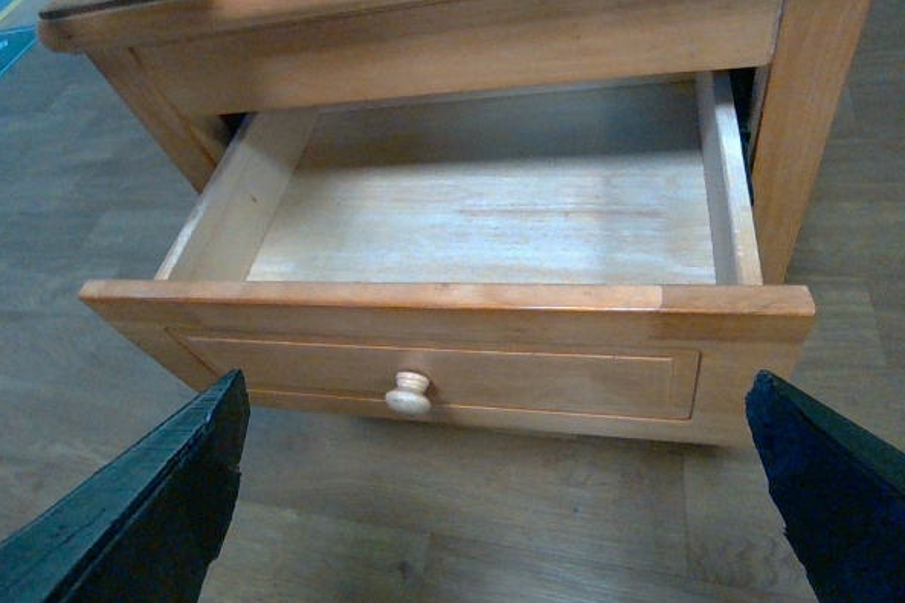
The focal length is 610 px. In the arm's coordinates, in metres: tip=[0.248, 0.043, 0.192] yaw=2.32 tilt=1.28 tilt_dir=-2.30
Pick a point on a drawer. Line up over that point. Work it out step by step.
Drawer: pixel (481, 206)
Where the gripper would land: below the image
Offset right in the image ~ -0.039 m
Offset up in the image ~ 0.284 m
Image right, in the arm's axes = (cos(yaw), sin(yaw)) = (cos(2.32), sin(2.32)) = (-0.681, 0.732)
Image up, in the arm's axes = (-sin(yaw), cos(yaw)) = (-0.732, -0.681)
Move = offset right * image right + offset up * image up = -0.039 * (-0.681, 0.732) + 0.284 * (-0.732, -0.681) = (-0.181, -0.222) m
New position = tip + move = (0.248, 0.043) + (-0.181, -0.222) = (0.067, -0.179) m
Distance to move = sqrt((-0.181)**2 + (-0.222)**2) = 0.286 m
Lined up to begin with (within 0.02 m)? 0.286 >= 0.02, so no
